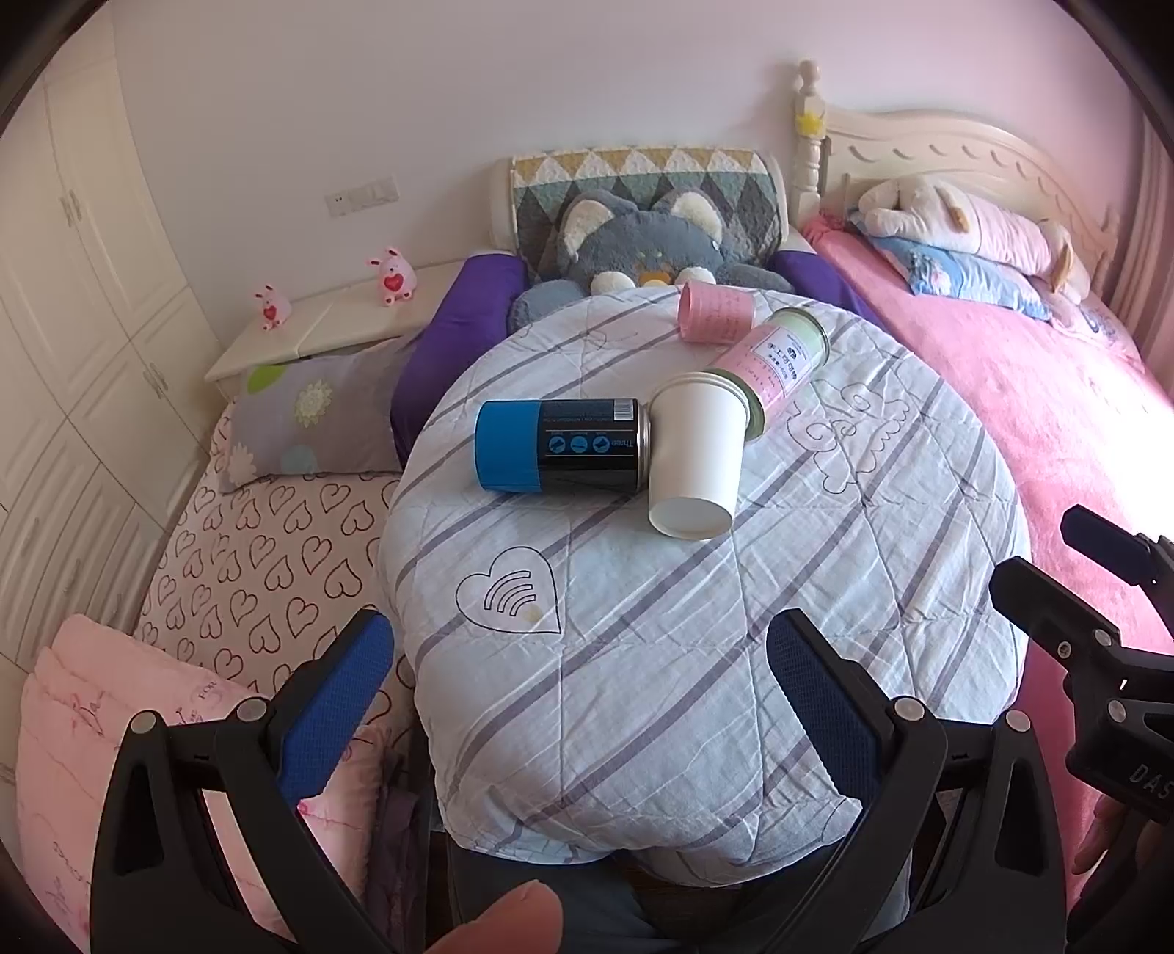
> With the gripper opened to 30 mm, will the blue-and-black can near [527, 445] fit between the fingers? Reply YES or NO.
NO
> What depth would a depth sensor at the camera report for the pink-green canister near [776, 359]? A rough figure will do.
~312 mm
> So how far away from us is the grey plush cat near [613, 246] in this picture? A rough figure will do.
~894 mm
